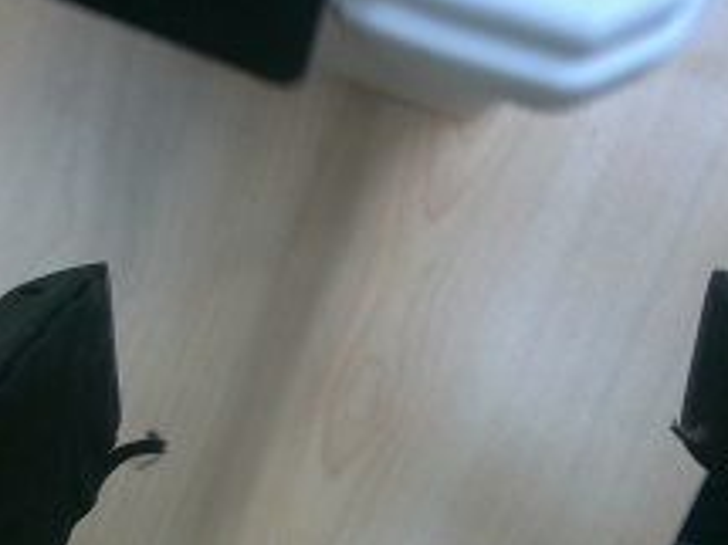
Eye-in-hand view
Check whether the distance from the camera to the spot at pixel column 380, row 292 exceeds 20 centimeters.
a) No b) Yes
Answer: b)
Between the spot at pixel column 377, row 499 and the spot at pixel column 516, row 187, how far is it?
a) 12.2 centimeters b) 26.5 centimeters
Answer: a)
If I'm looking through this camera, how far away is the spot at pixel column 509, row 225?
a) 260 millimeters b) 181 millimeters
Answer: a)
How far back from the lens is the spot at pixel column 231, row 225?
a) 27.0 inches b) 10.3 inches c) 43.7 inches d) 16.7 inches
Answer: b)
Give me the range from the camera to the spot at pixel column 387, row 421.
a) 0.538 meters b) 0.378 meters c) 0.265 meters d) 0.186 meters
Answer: c)
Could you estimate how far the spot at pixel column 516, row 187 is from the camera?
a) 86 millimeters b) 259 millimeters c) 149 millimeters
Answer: b)
